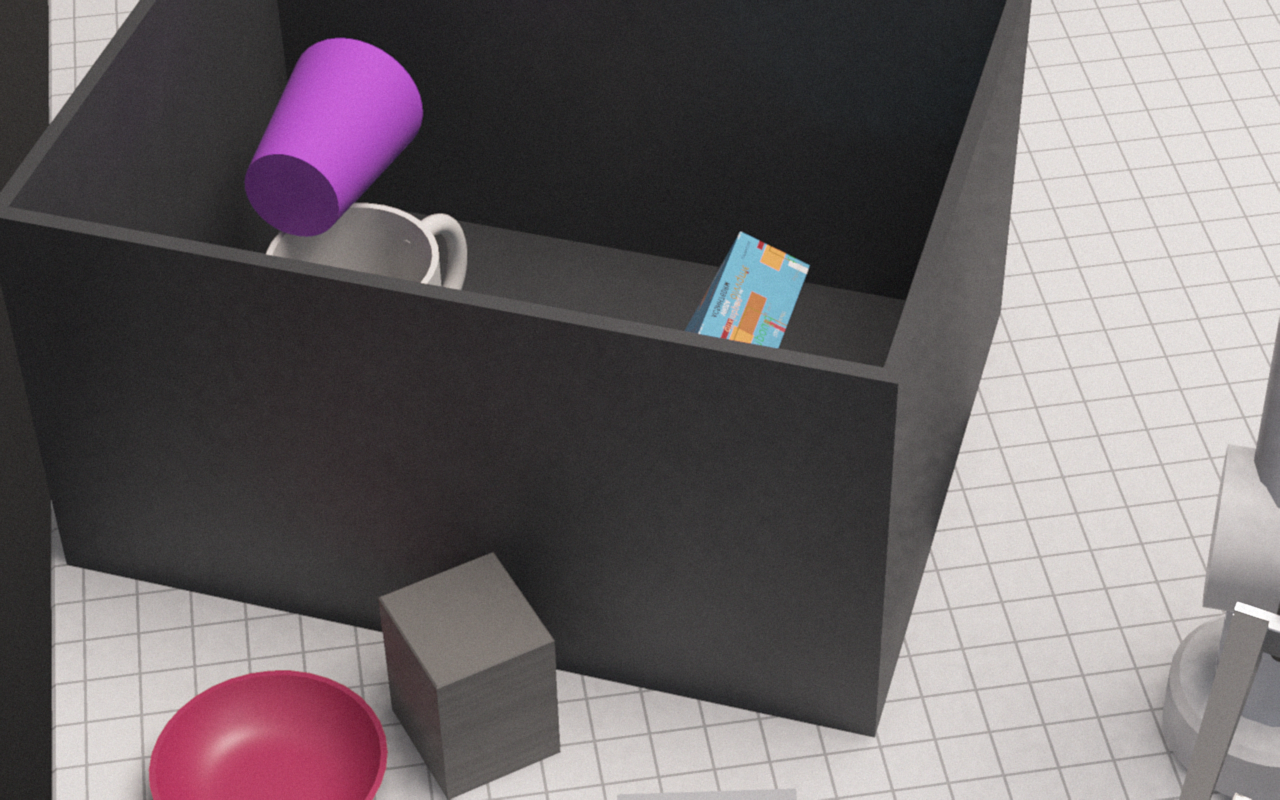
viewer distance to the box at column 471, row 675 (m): 1.17
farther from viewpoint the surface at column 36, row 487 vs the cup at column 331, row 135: surface at column 36, row 487
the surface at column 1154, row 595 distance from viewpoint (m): 1.30
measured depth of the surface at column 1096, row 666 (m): 1.27
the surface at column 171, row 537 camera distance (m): 1.29
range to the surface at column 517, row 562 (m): 1.23
